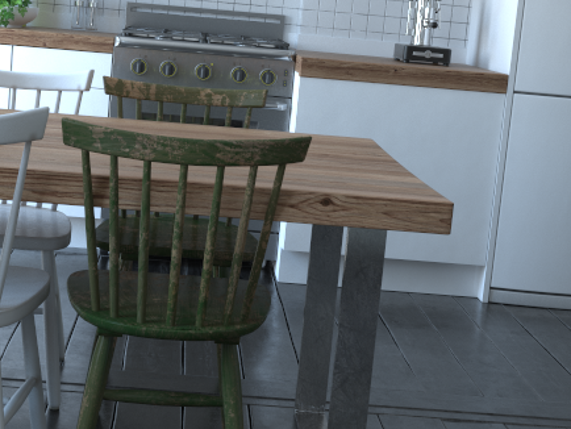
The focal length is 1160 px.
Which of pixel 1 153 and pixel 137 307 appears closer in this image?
pixel 137 307

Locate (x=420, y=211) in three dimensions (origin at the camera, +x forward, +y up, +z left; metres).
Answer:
(2.23, 0.01, -0.26)

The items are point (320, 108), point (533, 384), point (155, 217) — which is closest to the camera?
point (155, 217)

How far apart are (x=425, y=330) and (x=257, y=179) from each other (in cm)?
185

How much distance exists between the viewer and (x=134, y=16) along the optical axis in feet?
16.5

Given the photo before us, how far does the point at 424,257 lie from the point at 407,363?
89cm

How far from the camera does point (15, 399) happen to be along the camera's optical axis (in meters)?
2.39

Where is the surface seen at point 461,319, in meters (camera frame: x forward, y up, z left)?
(4.24, -0.37, -0.63)

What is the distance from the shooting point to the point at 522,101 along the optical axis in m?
4.39

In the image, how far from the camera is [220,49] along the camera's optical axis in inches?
174

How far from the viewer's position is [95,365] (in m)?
2.27

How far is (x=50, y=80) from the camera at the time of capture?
324 cm

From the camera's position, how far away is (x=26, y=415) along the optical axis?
2885 mm

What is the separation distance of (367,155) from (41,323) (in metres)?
1.35

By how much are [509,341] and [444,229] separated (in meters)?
1.87

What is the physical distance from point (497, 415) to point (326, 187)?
4.05 feet

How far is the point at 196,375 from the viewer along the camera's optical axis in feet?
10.9

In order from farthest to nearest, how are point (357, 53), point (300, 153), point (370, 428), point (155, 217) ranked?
point (357, 53) > point (155, 217) > point (370, 428) > point (300, 153)

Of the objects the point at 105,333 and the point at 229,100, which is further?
the point at 229,100

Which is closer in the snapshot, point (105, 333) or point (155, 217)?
point (105, 333)

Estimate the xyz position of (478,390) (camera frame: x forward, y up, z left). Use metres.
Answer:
(3.45, -0.51, -0.56)

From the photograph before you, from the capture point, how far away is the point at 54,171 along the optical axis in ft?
7.10

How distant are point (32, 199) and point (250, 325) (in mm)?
489
